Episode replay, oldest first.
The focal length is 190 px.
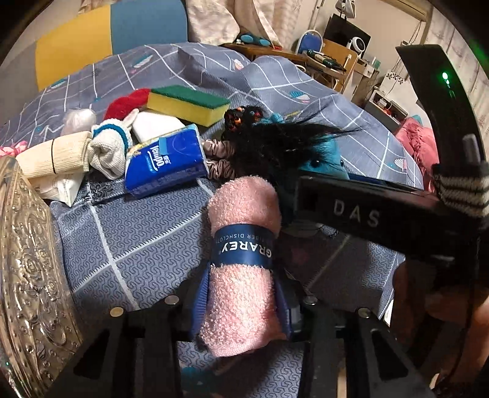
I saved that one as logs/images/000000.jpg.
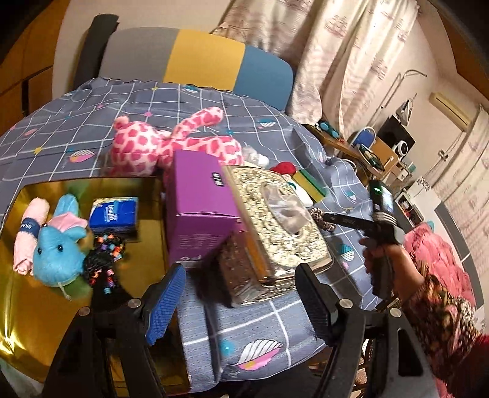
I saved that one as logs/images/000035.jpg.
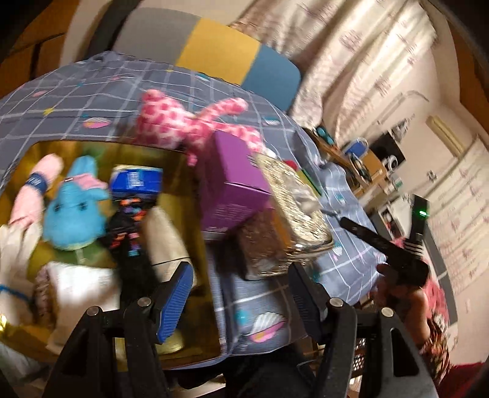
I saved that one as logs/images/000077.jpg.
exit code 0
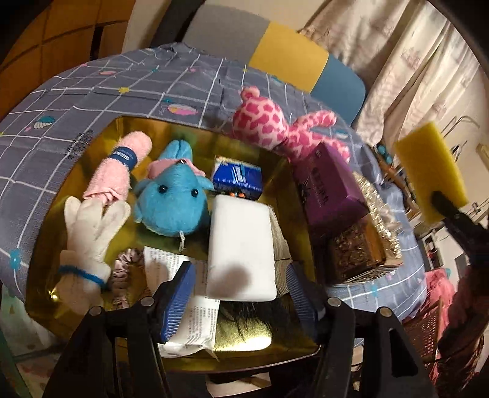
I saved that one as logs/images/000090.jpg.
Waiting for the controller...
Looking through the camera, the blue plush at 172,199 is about 162 mm away.
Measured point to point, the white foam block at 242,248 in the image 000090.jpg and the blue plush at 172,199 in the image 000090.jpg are 75 mm apart.
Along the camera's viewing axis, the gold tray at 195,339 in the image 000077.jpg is 171 mm out.
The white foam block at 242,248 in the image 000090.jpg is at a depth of 160 mm.
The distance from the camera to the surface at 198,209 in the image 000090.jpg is 179 mm.
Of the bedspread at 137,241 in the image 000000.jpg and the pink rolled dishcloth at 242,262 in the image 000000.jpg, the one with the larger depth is the bedspread.
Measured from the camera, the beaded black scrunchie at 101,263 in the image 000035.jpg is 169 mm away.
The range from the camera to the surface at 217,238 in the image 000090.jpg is 156 mm.
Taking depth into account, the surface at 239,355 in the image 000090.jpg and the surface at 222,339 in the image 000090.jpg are 27 mm apart.
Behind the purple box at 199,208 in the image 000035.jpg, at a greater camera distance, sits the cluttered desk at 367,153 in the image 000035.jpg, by 1392 mm.
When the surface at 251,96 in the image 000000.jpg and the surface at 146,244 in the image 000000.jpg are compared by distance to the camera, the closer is the surface at 146,244 in the image 000000.jpg.
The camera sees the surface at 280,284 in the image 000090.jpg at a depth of 191 mm.
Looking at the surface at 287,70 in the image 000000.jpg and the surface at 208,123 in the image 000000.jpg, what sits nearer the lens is the surface at 208,123 in the image 000000.jpg.
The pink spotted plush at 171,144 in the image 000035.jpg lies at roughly 270 mm from the camera.
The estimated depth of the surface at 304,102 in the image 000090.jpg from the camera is 738 mm.
